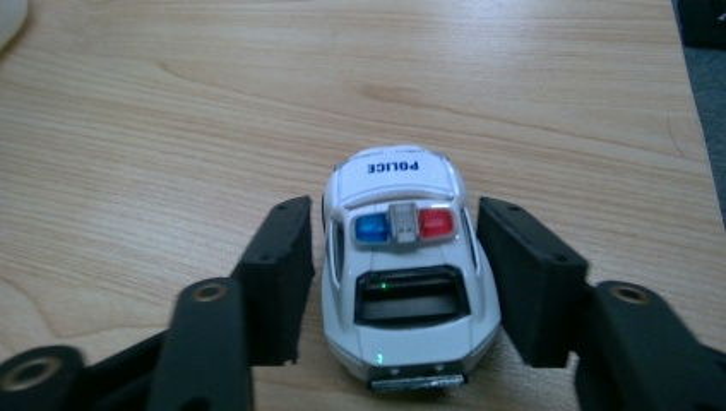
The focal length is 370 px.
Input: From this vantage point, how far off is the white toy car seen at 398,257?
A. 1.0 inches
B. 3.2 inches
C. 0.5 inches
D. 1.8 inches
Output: B.
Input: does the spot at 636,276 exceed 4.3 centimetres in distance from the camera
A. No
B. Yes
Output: B.
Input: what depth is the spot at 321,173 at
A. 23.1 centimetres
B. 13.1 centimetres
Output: B.
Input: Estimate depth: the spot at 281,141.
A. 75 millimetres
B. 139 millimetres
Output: B.
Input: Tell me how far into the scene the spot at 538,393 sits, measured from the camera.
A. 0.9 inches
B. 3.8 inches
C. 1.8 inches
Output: B.
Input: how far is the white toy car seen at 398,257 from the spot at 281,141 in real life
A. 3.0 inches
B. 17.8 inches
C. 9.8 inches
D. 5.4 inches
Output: A.
